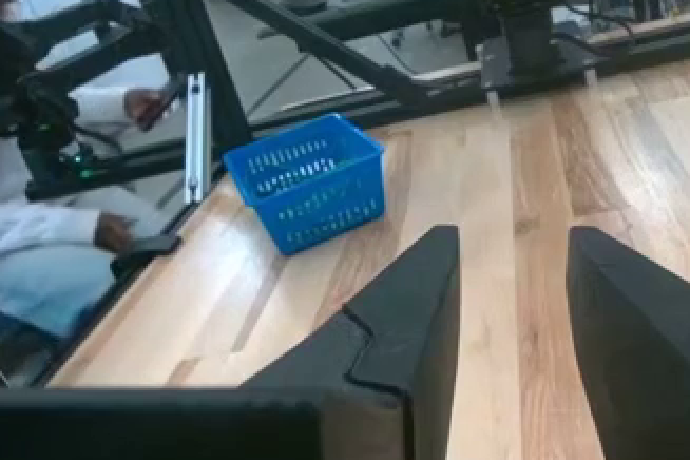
would 800mm of forward travel leave the gripper short of the blue bin at column 294, row 190
No
Relative to my fingertips, how far to the side is the blue bin at column 294, row 190? Report lengths in mm. Roughly is fine. Use signs: + is right.
-128
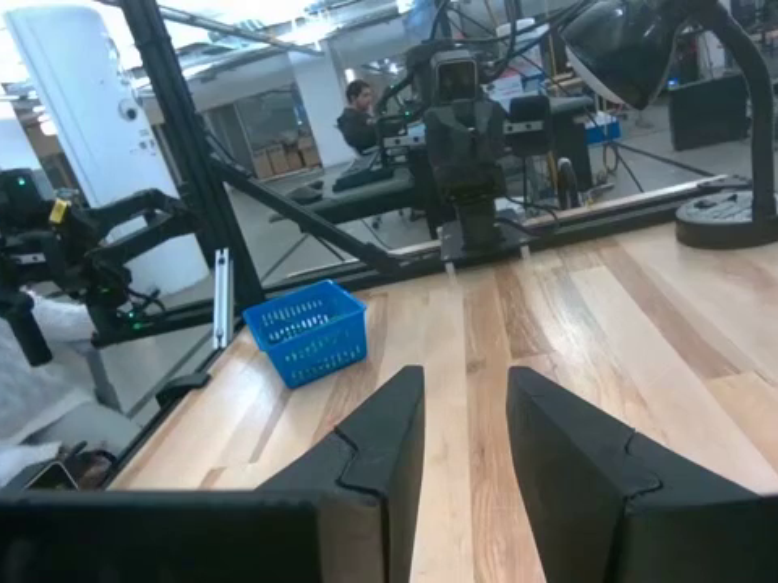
would 200mm of forward travel leave the gripper short of the blue bin at column 312, row 348
Yes
Relative to my fingertips, how far to the side is the blue bin at column 312, row 348? Report lengths in mm. Roughly is fine. Positive means right.
-116
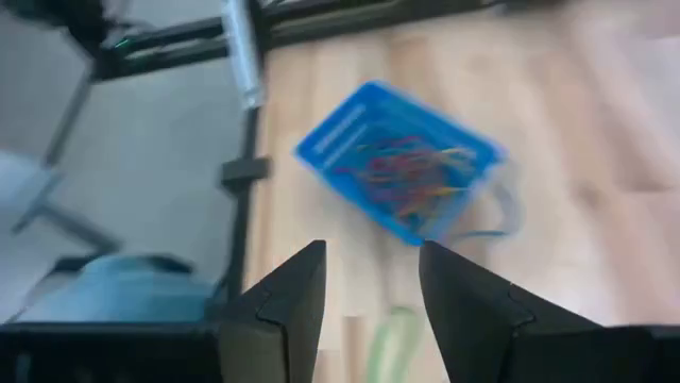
would 160mm of forward travel leave the gripper short of the blue bin at column 380, row 127
Yes
Relative to my fingertips, how far to the side is the blue bin at column 380, row 127? Report lengths in mm. Roughly is fine. Use signs: + is right.
33
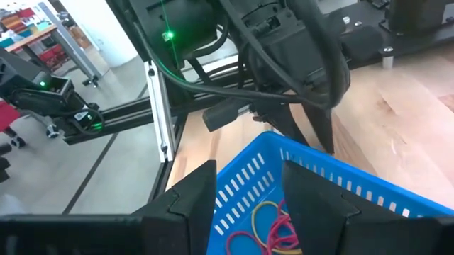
would 200mm of forward travel leave the gripper short of the blue bin at column 248, row 184
No
